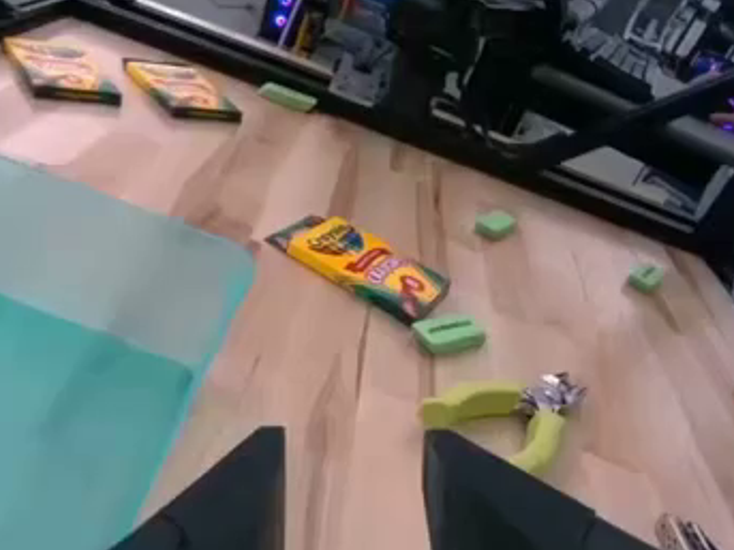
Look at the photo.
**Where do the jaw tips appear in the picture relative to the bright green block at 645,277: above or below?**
below

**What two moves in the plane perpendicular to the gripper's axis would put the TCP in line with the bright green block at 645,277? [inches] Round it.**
9 inches right / 3 inches down

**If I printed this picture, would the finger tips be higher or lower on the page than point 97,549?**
higher

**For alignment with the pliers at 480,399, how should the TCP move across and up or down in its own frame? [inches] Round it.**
3 inches right / 3 inches down

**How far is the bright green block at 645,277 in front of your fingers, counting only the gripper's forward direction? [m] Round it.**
0.36 metres

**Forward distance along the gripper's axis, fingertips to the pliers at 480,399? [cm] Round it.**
19 centimetres

